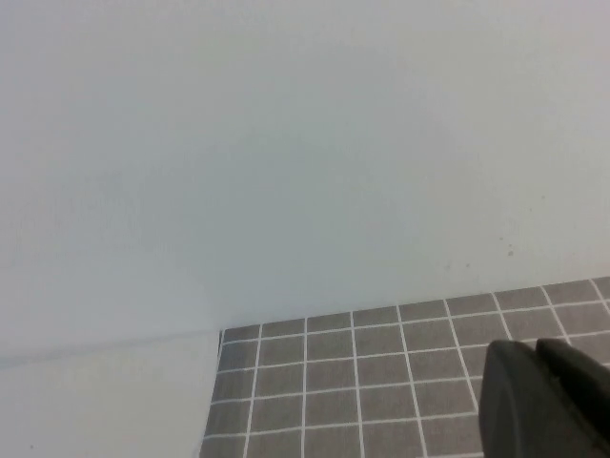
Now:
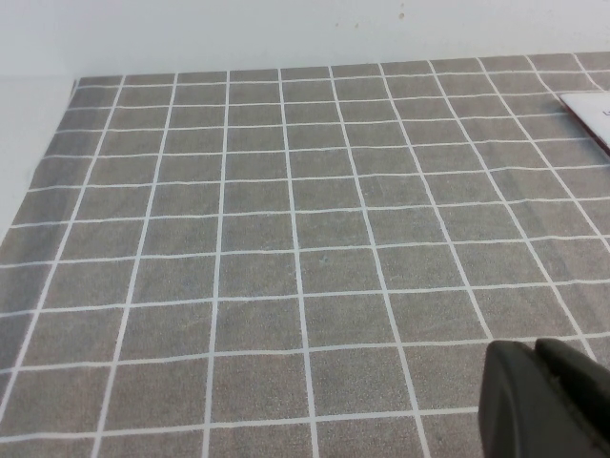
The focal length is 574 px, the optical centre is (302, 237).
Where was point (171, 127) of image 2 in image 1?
[307, 390]
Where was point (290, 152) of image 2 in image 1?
[420, 420]
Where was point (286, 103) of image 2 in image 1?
[408, 352]
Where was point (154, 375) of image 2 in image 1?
out of view
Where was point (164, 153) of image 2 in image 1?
[304, 426]
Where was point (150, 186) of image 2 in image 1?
out of view
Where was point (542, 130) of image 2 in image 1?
out of view
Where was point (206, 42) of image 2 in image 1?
[330, 291]
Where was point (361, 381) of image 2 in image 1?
out of view
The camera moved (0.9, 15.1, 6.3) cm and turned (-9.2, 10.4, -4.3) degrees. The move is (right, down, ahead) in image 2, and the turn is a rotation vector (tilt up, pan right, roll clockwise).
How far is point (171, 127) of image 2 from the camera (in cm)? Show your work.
In image 1: (307, 390)
Lens distortion: small
With the camera's turn undone = (307, 390) rotated by (9.2, -10.4, 4.3) degrees = (195, 292)
Disparity in y = 292 - 127 = 165 px
Pixels from centre = 292 - 237 = 55 px
Depth = (focal length × move down - pixels from centre × move ahead) / disparity = (574 × 15.1 - 55 × 6.3) / 165 = (8667.4 - 346.5) / 165 = 8320.9 / 165 = 50.4 cm
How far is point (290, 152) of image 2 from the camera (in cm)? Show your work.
In image 1: (420, 420)
Lens distortion: small
With the camera's turn undone = (420, 420) rotated by (9.2, -10.4, 4.3) degrees = (302, 324)
Disparity in y = 324 - 152 = 172 px
Pixels from centre = 324 - 237 = 87 px
Depth = (focal length × move down - pixels from centre × move ahead) / disparity = (574 × 15.1 - 87 × 6.3) / 172 = (8667.4 - 548.1) / 172 = 8119.3 / 172 = 47.2 cm
